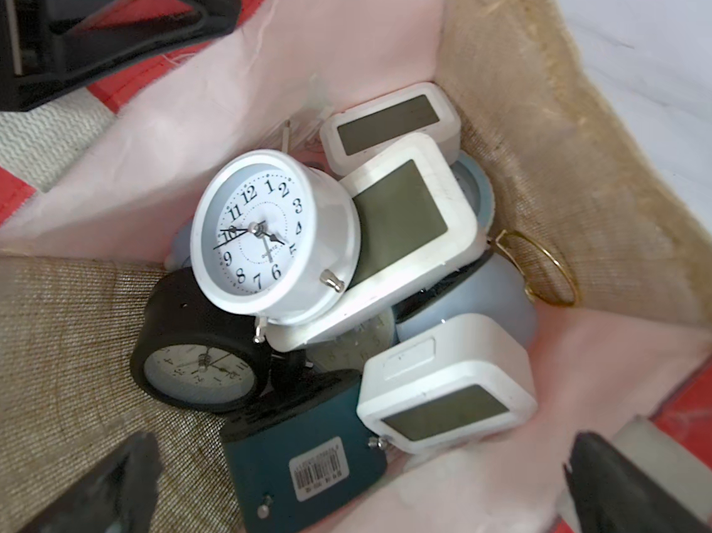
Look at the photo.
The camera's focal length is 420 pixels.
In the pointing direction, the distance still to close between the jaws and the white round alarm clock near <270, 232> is 116 mm.
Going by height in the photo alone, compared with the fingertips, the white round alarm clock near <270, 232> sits higher.
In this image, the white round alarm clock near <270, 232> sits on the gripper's left.
